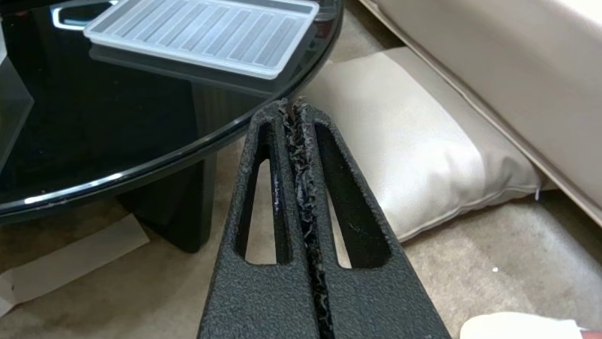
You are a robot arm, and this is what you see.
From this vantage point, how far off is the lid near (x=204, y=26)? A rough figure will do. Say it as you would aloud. six hundred twenty-two millimetres
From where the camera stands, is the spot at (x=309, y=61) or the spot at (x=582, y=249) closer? the spot at (x=309, y=61)
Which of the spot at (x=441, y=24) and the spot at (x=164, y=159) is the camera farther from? the spot at (x=441, y=24)
